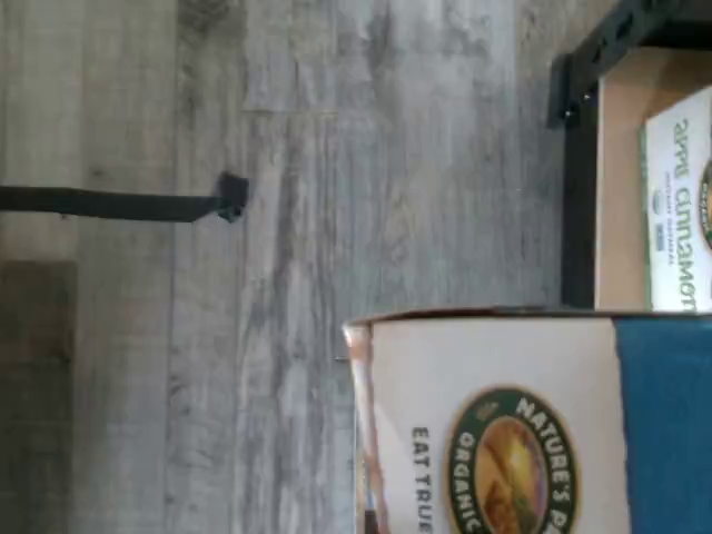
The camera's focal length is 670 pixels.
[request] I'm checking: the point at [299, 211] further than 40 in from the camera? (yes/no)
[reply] no
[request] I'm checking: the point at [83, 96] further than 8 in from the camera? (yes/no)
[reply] yes
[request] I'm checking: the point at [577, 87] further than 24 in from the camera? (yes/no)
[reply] no
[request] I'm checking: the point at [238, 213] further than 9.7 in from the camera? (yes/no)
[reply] yes
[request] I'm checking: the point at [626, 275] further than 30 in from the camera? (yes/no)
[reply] no
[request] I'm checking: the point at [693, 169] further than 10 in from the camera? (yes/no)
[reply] yes
